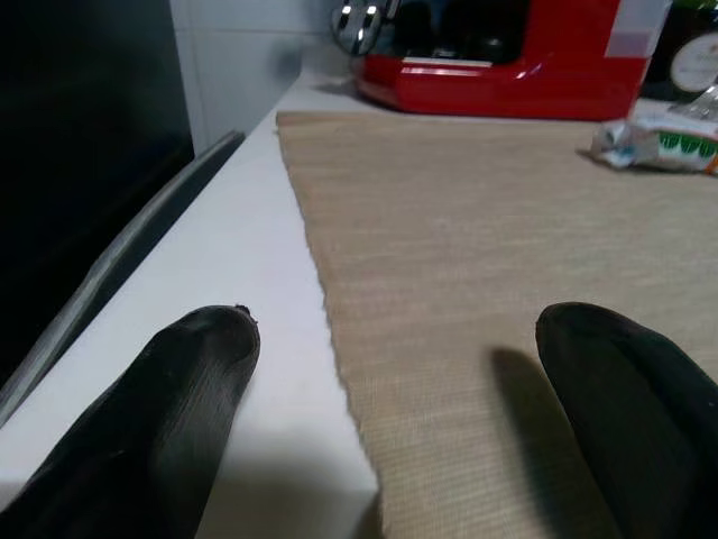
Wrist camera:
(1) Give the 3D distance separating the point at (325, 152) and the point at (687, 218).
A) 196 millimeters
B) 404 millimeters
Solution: A
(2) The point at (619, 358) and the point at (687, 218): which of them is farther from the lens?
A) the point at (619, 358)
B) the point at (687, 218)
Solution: B
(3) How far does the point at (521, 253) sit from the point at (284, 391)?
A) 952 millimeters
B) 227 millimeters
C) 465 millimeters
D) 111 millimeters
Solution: D
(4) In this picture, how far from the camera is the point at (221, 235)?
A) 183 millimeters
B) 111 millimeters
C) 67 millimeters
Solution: A
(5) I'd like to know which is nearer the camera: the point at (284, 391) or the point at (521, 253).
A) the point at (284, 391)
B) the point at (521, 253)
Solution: A
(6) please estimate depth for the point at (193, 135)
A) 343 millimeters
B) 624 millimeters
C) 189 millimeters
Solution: B
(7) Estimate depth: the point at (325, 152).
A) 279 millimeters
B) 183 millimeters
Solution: A
